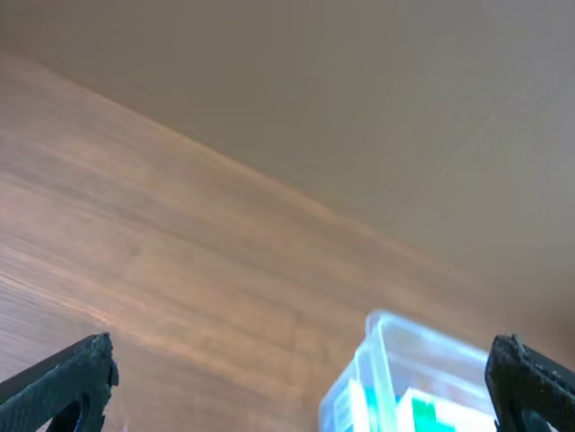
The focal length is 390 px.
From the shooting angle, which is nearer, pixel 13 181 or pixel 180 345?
pixel 180 345

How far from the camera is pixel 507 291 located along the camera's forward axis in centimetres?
70.1

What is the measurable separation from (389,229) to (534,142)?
0.838ft

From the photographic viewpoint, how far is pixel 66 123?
1.624 feet

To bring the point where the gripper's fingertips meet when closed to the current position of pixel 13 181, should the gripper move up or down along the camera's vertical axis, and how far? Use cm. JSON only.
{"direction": "up", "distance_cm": 6.6}

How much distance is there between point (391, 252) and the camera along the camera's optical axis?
2.041 ft

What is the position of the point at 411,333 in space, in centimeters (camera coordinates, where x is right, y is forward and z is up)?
(9.5, 29.4, -9.0)

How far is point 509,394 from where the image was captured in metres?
0.08

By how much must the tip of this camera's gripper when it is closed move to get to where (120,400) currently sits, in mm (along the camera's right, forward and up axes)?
(-110, 156, -84)

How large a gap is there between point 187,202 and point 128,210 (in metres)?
0.08

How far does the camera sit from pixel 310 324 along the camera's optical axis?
39.3 centimetres

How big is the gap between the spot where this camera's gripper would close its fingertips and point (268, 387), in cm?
23.8

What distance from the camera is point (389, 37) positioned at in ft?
1.70

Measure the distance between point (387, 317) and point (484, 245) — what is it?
46.1 cm

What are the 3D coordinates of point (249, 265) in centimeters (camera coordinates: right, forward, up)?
(-4.1, 42.9, -5.4)

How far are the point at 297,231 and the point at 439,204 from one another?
253mm

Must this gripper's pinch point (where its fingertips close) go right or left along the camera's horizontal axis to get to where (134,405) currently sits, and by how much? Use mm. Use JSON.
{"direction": "left", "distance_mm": 101}

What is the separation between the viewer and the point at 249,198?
21.84 inches

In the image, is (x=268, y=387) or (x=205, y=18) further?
(x=205, y=18)

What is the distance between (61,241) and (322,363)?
253mm

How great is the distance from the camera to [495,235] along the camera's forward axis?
2.123 feet

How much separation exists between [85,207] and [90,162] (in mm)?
87

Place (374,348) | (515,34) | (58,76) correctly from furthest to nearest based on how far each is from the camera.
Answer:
(58,76)
(515,34)
(374,348)

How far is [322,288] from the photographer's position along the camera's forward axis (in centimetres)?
45.4

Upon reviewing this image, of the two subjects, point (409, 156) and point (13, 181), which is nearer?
point (13, 181)

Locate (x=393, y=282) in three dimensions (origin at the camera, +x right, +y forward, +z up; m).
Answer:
(0.151, 0.547, -0.095)

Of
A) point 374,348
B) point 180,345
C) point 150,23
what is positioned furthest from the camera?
point 150,23
